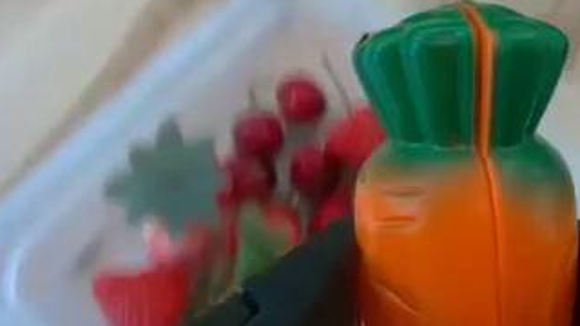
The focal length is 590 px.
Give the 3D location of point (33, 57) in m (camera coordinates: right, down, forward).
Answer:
(-0.119, -0.051, 0.306)

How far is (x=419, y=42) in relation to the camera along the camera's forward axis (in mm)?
82

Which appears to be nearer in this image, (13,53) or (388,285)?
(388,285)

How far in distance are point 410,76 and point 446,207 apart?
2.0 centimetres

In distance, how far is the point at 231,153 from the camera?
28.3 cm

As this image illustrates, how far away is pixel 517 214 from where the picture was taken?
3.18 inches

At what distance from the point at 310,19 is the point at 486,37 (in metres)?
0.237

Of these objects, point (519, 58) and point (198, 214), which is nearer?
point (519, 58)

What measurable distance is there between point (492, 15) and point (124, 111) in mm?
237

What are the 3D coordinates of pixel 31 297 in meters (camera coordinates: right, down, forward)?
(-0.105, 0.056, 0.272)

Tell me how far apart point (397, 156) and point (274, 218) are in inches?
6.17

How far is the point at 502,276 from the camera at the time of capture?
8.1 cm

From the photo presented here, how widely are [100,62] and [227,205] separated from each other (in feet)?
0.360

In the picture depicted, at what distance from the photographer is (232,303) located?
0.246 feet

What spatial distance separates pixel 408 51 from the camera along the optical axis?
0.083 m

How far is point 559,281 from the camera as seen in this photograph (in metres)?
0.082

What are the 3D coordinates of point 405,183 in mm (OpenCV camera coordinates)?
(17, 3, 87)

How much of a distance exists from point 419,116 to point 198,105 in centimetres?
21.9

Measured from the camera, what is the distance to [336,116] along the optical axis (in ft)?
0.947

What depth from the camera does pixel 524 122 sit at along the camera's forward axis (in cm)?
8.4
